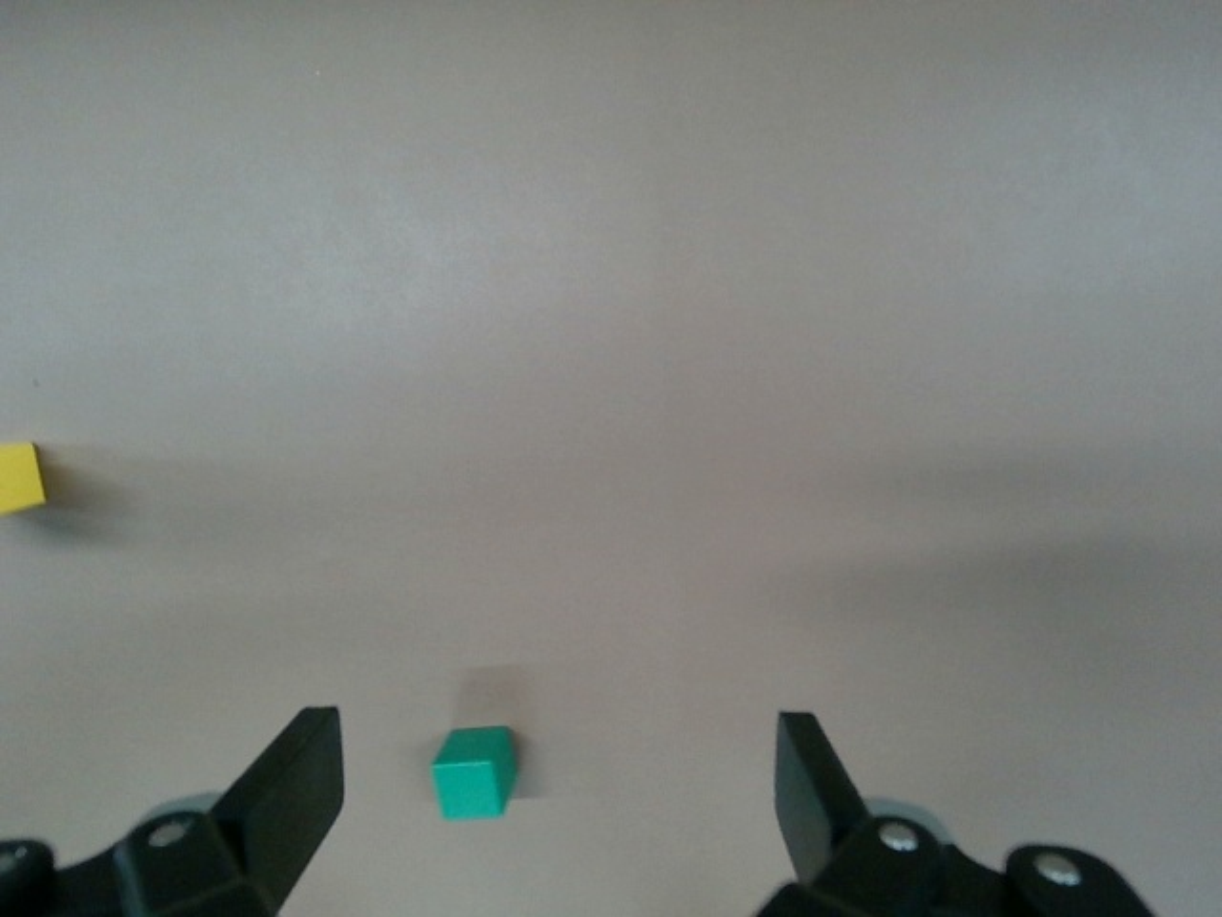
Determine the physical width of the blue block.
(A) 114 mm
(B) 38 mm
(C) 197 mm
(D) 66 mm
D
Camera distance of the yellow cube?
(A) 1478 mm
(B) 925 mm
(C) 580 mm
(D) 2359 mm
C
What's the camera depth reading for the blue block?
(A) 1059 mm
(B) 2055 mm
(C) 545 mm
C
